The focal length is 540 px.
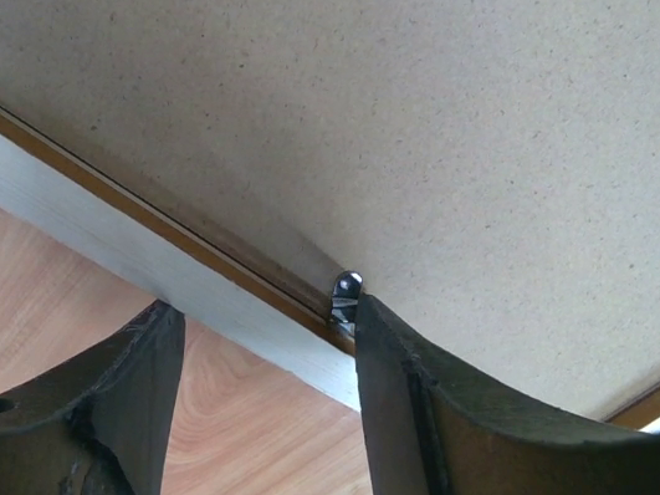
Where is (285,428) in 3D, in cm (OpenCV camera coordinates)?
(-1.6, 6.4, 19.0)

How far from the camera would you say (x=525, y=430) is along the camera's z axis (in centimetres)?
6.3

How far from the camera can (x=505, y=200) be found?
0.151 meters

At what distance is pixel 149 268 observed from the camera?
13.5cm

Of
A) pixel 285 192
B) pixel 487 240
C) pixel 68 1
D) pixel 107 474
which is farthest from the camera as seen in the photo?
pixel 487 240

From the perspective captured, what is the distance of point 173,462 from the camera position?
0.622ft

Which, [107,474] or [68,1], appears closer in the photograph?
[107,474]

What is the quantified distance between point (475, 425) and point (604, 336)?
14.2 centimetres

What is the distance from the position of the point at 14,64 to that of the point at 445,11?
0.094 m

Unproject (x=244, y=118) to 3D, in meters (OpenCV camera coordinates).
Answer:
(-0.020, -0.030, 0.124)

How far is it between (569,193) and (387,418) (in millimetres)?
87

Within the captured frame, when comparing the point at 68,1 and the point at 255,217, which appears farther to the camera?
the point at 255,217

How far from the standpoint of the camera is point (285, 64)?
11.9 centimetres

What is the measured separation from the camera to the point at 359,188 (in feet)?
0.460

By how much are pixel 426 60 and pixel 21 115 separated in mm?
93

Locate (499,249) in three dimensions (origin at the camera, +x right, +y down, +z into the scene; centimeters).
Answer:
(4.8, 0.0, 16.0)

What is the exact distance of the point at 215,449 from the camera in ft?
0.623

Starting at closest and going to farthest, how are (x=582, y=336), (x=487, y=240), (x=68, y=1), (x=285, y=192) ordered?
(x=68, y=1), (x=285, y=192), (x=487, y=240), (x=582, y=336)

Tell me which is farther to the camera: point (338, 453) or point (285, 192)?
point (338, 453)

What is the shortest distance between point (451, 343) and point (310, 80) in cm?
9.9

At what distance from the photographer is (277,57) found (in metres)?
0.118

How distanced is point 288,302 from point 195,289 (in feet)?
0.092

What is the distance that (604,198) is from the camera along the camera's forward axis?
0.157 metres
